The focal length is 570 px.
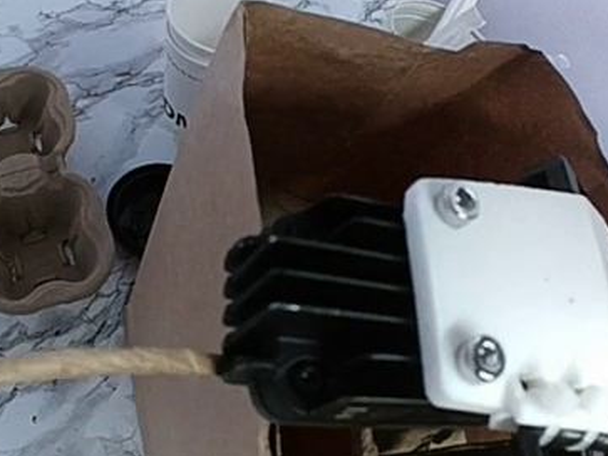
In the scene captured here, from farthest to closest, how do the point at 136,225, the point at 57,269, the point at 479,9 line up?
the point at 479,9 > the point at 136,225 > the point at 57,269

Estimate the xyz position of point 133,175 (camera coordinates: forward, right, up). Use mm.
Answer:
(441, -137, 44)

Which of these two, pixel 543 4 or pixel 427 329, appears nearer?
pixel 427 329

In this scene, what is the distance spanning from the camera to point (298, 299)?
3.23 inches

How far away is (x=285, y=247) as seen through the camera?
0.271 feet

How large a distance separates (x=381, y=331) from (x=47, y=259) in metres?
0.374

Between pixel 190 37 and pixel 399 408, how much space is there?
36.3 cm

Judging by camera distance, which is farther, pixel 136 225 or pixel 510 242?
pixel 136 225

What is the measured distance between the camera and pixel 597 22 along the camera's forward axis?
24.37 inches

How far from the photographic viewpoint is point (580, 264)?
0.095m

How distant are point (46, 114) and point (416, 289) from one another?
0.420 m

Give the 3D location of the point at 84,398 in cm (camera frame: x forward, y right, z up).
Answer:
(36.8, -15.6, -11.9)

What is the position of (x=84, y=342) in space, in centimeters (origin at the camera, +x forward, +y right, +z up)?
(38.8, -16.1, -8.2)

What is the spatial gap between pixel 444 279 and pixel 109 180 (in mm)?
416

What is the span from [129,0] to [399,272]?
569mm

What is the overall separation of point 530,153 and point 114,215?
309 mm

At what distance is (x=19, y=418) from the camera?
1.133 ft

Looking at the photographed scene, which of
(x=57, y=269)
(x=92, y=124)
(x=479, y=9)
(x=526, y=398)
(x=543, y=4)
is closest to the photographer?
(x=526, y=398)

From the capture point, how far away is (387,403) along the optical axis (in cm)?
7.6

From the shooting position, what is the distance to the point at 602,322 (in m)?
0.091

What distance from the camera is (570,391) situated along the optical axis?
0.082 metres

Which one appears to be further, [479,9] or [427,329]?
[479,9]

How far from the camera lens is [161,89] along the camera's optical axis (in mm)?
514
